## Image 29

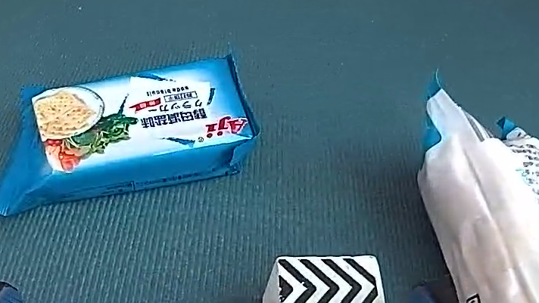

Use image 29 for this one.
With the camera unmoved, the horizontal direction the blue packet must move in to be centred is right.
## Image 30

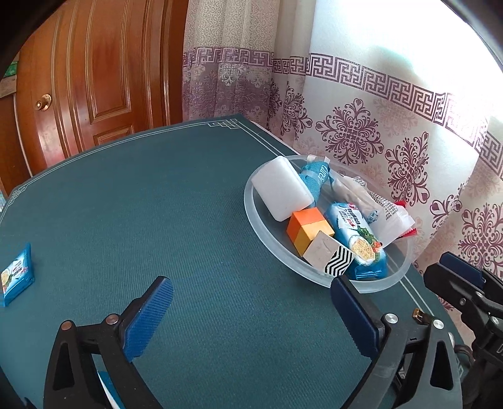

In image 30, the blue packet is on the right.
